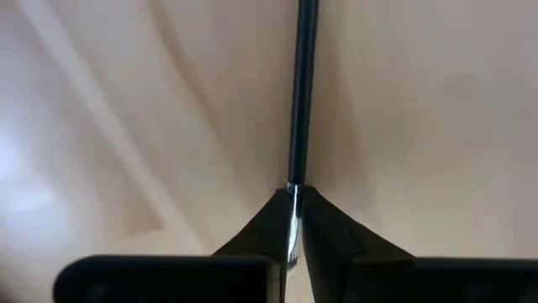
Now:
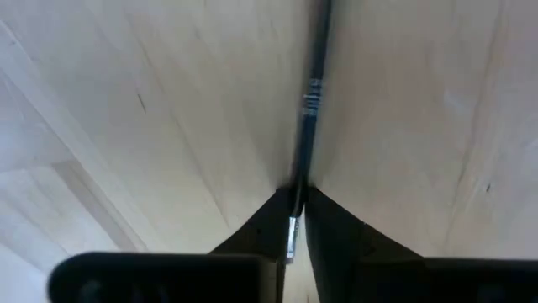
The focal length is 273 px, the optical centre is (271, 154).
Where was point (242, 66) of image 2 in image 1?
out of view
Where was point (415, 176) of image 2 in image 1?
out of view
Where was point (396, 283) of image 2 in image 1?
on the gripper
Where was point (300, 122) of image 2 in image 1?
moved
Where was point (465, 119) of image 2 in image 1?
out of view
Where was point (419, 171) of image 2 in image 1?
out of view
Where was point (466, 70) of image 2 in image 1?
out of view
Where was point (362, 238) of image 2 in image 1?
on the gripper
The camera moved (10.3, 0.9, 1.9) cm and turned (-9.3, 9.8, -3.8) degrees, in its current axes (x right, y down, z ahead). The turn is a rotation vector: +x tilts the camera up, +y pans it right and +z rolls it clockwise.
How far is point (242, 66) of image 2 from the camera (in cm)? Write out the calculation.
Same point in image 1: out of view, so can't triangulate
Depth by eye ≈ 6.5 cm
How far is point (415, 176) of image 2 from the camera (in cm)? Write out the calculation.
Same point in image 1: out of view, so can't triangulate
Depth by eye ≈ 8.5 cm
